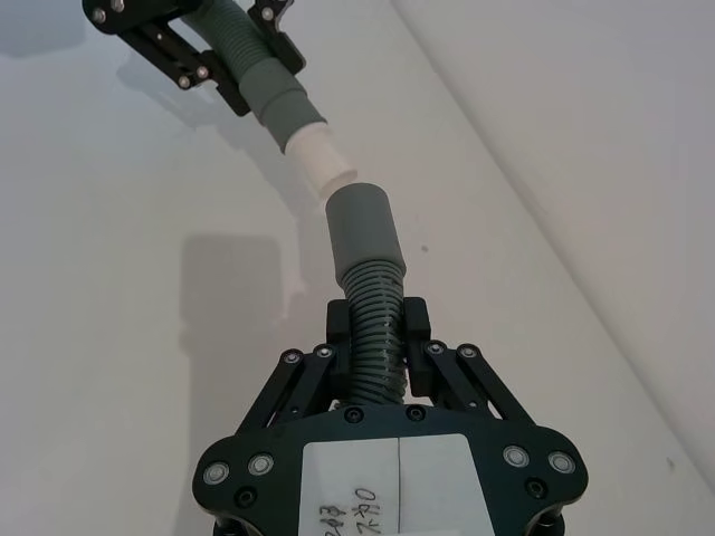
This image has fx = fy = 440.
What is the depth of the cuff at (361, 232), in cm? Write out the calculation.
Physical span ≈ 2.7 cm
Endpoints: (331, 238), (395, 226)
Apparent span = √((395 − 331)² + (238 − 226)²) = 65 px
Distance from the camera = focal length × physical span / apparent span = 440 × 2.7 / 65 = 18.3 cm
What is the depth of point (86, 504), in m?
0.20
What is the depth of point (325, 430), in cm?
11.0
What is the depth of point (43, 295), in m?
0.23
